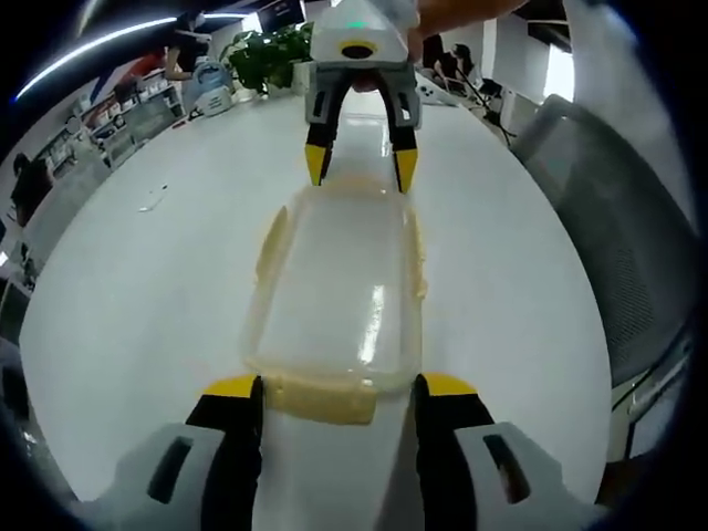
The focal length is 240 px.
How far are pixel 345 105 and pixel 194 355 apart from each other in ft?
1.795

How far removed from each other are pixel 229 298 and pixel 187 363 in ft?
0.197

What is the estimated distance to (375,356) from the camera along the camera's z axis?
131 mm

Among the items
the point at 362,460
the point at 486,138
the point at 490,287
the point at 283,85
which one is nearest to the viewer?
the point at 362,460

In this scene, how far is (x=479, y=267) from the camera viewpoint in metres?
0.166

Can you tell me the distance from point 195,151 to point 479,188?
51.0 cm

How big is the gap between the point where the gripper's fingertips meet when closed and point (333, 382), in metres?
0.015

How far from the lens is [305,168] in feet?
0.855

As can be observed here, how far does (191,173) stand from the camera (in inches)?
11.64

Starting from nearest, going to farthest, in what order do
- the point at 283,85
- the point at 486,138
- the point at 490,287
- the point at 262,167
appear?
the point at 490,287, the point at 262,167, the point at 486,138, the point at 283,85

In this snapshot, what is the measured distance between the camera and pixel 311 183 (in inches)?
9.42

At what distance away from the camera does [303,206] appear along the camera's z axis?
21.4 centimetres

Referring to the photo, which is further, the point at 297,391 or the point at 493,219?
the point at 493,219

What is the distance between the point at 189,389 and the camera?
0.115 m

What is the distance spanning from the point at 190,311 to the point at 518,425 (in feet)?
0.812

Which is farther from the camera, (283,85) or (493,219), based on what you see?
(283,85)

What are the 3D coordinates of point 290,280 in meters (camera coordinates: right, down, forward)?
(-0.041, 0.009, 0.165)

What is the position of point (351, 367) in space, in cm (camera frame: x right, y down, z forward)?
(0.2, 5.8, 12.7)

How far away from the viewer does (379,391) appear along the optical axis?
0.387ft

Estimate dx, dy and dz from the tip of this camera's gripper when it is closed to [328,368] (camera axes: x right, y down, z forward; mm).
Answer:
(-9, 8, 2)

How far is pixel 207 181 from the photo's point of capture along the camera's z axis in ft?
0.875

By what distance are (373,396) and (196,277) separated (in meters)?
0.167

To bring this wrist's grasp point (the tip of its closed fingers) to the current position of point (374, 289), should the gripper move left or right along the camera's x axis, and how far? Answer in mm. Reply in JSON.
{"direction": "right", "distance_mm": 21}

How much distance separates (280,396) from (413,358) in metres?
0.080

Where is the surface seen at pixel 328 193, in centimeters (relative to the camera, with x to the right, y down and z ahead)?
(-2.0, -7.4, 22.4)

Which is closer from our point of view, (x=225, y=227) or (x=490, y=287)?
(x=490, y=287)

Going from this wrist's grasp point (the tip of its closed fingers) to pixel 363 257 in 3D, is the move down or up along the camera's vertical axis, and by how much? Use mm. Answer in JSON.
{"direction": "up", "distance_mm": 58}
